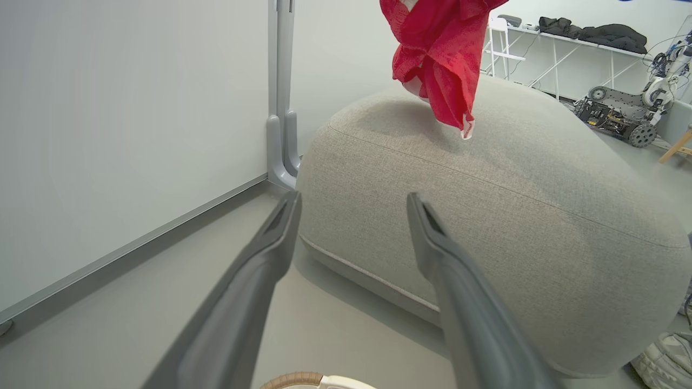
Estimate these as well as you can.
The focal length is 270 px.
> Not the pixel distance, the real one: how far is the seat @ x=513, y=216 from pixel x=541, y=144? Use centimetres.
~15.3cm
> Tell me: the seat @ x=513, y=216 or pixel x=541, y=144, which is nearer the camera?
The closer one is the seat @ x=513, y=216.
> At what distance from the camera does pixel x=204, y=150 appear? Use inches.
About 20.7in from the camera.
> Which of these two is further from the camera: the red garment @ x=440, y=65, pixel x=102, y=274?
Pixel x=102, y=274 is the more distant one.
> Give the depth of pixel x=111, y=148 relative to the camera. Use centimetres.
About 38.1cm.
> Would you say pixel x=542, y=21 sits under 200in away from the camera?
yep
